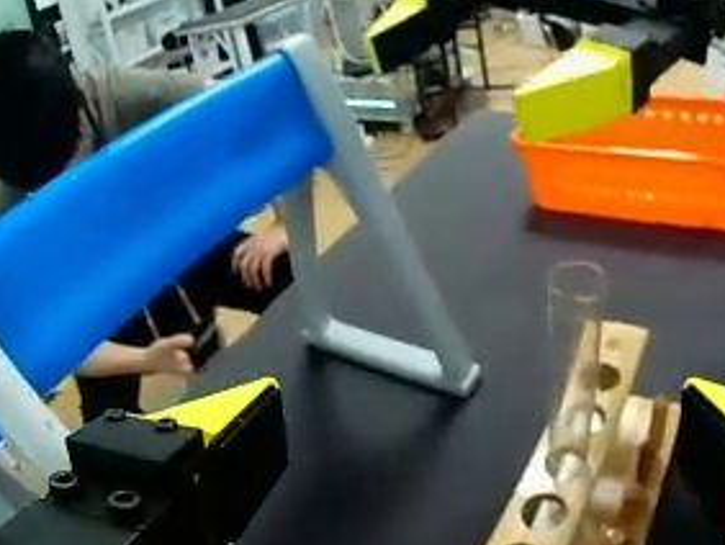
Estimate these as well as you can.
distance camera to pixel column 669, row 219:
19.1 inches
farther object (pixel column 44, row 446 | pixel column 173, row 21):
pixel column 173, row 21
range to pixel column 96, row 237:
8.8 inches
